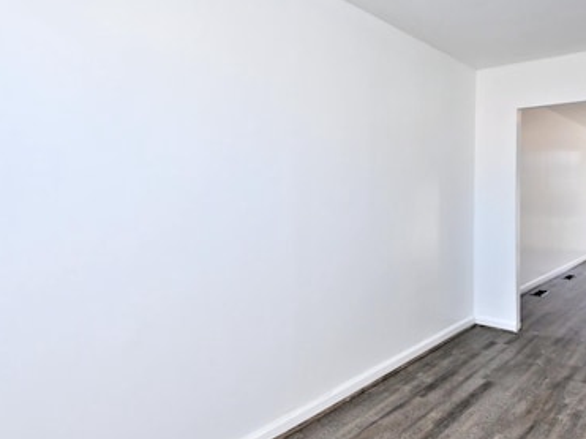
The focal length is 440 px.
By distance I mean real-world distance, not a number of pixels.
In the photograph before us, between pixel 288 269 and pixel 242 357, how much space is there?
0.50 metres

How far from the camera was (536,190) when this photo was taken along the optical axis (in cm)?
564

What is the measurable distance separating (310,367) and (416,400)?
76 cm

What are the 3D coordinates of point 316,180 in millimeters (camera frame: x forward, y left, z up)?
(2597, -158, 230)

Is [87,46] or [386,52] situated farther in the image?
[386,52]

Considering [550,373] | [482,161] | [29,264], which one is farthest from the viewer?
[482,161]

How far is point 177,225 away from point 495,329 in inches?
128

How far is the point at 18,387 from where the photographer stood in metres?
1.73

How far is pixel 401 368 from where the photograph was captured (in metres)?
3.26

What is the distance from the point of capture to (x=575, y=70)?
331 cm

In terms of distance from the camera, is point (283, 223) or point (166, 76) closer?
point (166, 76)

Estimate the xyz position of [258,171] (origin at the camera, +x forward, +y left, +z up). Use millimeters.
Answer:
(2322, 157, 251)

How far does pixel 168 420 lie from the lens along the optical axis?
2.08 metres

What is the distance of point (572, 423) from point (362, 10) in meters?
2.84

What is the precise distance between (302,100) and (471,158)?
2.23 metres

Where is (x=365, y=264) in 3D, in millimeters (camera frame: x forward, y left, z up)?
(2937, -506, -300)

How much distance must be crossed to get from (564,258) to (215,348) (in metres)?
6.41

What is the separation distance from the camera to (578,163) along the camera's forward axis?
701 centimetres

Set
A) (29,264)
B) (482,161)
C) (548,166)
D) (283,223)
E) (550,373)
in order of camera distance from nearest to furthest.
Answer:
(29,264)
(283,223)
(550,373)
(482,161)
(548,166)

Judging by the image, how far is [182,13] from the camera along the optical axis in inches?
79.1

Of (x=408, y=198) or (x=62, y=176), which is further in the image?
(x=408, y=198)

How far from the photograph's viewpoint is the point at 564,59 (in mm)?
3377

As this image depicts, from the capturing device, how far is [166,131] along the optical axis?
199cm
